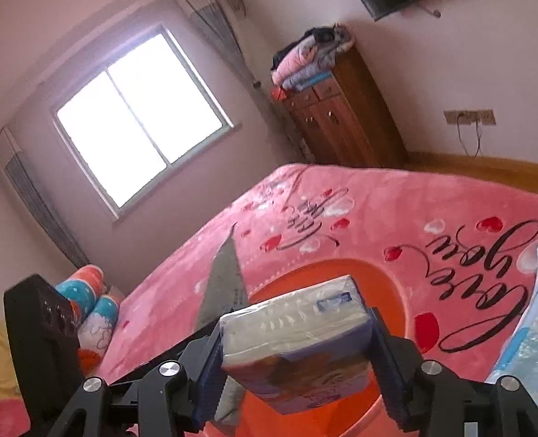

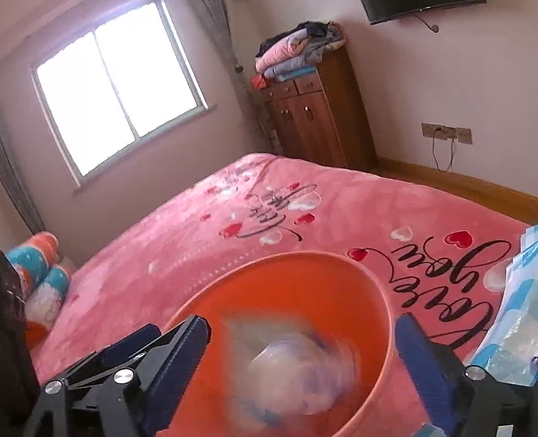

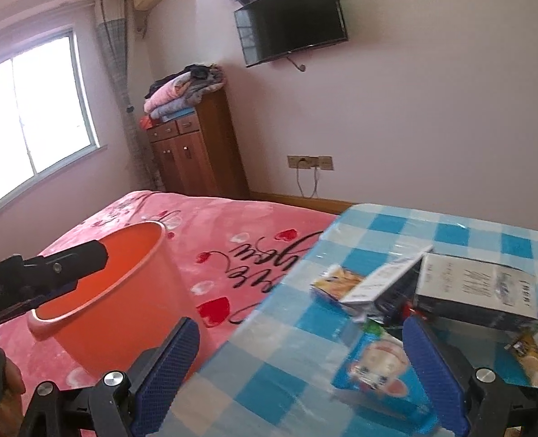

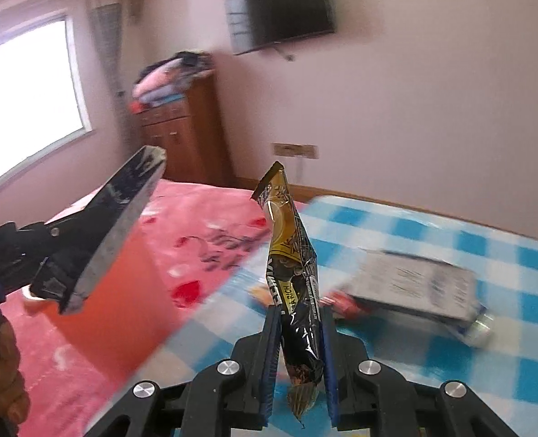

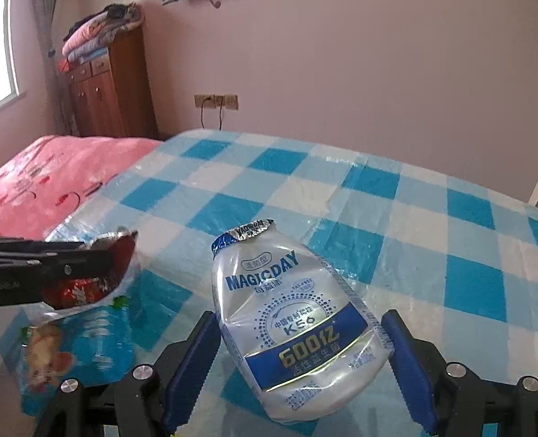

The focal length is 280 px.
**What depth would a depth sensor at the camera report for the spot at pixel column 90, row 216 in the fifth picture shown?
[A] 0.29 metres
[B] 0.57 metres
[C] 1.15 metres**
A

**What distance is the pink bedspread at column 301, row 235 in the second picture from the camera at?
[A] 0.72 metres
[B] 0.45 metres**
A

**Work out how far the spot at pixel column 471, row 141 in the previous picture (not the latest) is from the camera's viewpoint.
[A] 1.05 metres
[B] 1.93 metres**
A

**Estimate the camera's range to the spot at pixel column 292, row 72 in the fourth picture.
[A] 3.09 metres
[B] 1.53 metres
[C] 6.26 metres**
B

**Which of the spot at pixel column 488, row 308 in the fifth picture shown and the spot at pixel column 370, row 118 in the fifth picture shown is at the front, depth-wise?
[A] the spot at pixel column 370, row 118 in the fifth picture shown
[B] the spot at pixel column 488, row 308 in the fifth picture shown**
B

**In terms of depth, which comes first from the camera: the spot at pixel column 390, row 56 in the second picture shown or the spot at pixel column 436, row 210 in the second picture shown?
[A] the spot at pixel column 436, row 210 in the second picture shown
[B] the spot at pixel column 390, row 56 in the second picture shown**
A

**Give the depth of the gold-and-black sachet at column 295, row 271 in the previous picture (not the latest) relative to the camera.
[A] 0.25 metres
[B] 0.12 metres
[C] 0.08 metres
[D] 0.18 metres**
B

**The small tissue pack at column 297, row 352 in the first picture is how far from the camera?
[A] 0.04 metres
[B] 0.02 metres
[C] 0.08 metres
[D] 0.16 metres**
C

